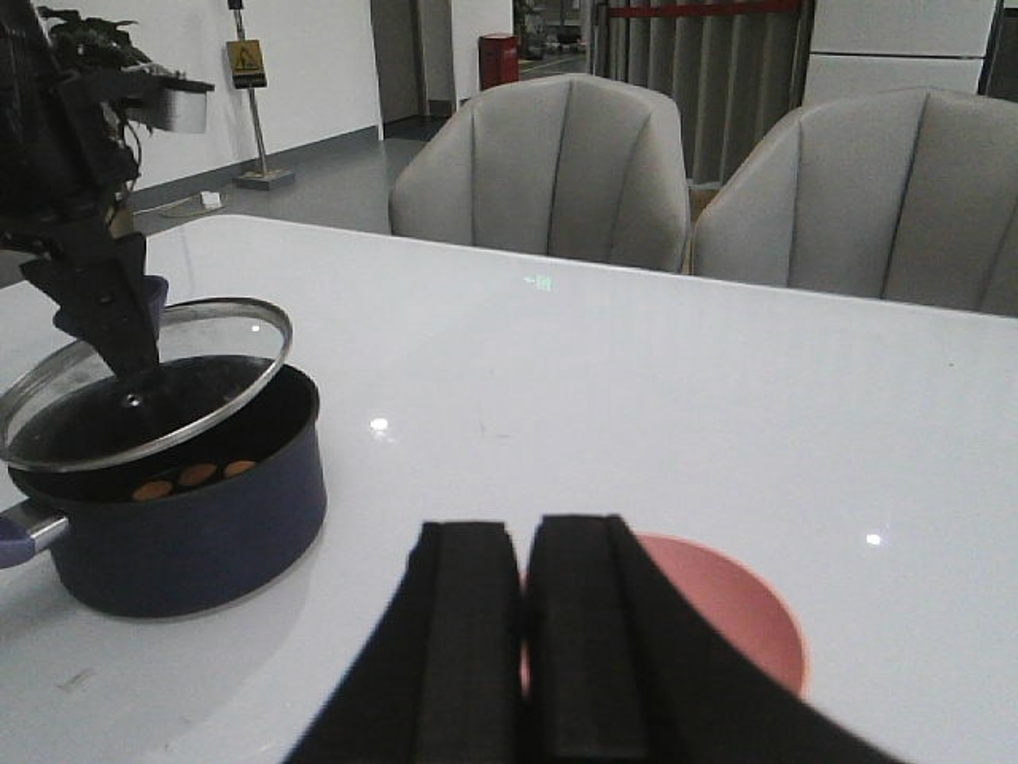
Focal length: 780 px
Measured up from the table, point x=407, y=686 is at 26.3 centimeters.
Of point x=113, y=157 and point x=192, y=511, point x=192, y=511 is lower.
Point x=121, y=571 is 3.9 centimeters above the table.
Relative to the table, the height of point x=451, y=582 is 25.8 centimeters.
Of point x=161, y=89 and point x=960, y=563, point x=960, y=563 is lower.
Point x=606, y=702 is 25.8 centimeters above the table.
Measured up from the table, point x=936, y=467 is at 0.0 centimeters.
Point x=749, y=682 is 26.3 centimeters above the table.
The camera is 32.4 centimeters above the table.
